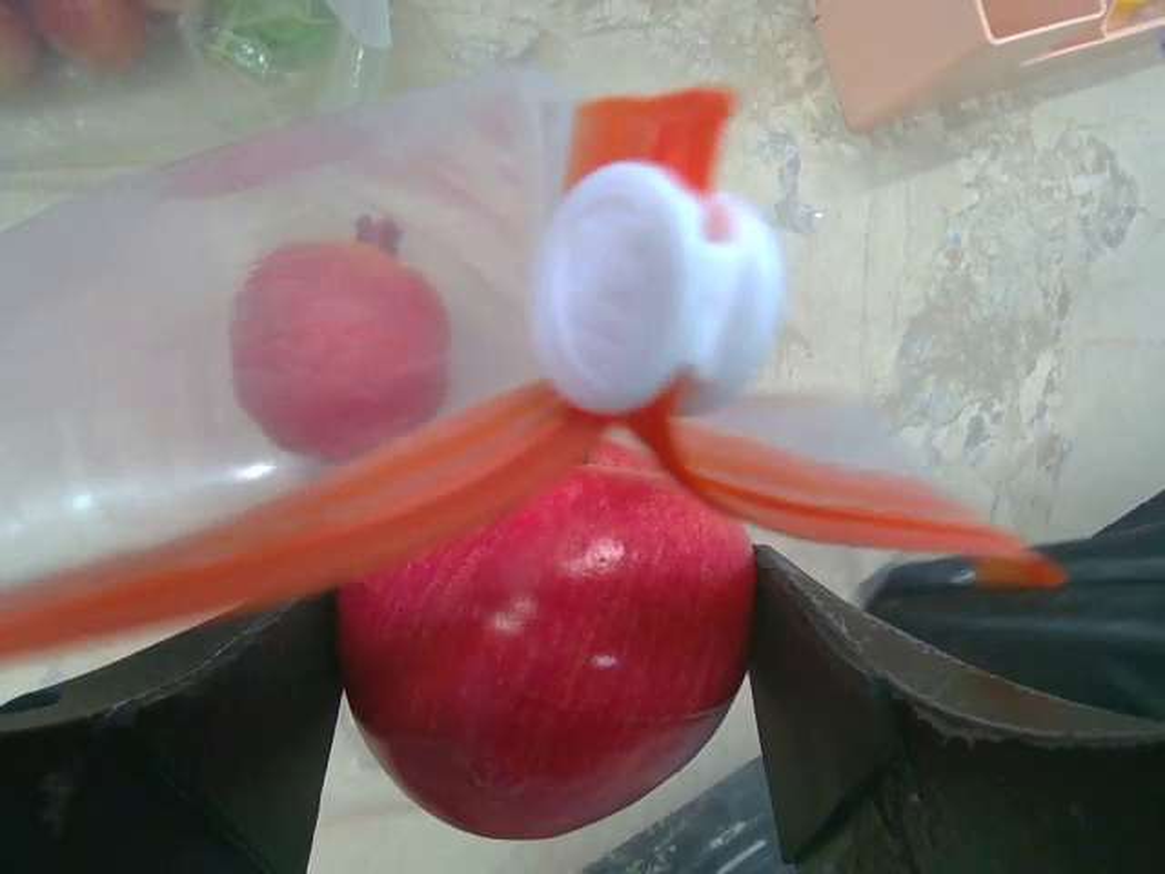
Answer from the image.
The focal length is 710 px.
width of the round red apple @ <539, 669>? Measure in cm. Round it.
5 cm

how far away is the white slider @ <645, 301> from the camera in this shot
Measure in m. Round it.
0.10 m

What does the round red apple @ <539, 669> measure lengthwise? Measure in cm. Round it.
7 cm

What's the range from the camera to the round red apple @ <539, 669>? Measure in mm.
103 mm

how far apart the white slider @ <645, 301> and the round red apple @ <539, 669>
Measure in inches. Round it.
2 in

